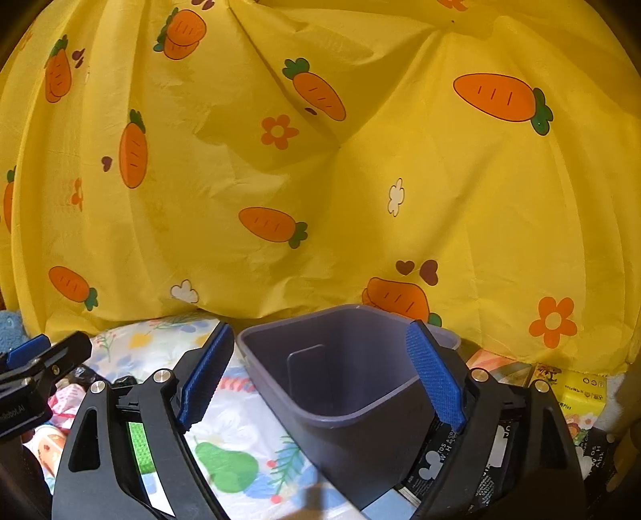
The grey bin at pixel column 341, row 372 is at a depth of 44 centimetres.
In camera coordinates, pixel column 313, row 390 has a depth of 41 centimetres.
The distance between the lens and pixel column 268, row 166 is 54 centimetres.
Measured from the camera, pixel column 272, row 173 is 54 centimetres away.
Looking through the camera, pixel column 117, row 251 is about 38 centimetres away.
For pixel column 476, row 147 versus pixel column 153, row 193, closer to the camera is pixel column 476, row 147.
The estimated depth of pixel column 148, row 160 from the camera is 38 centimetres.
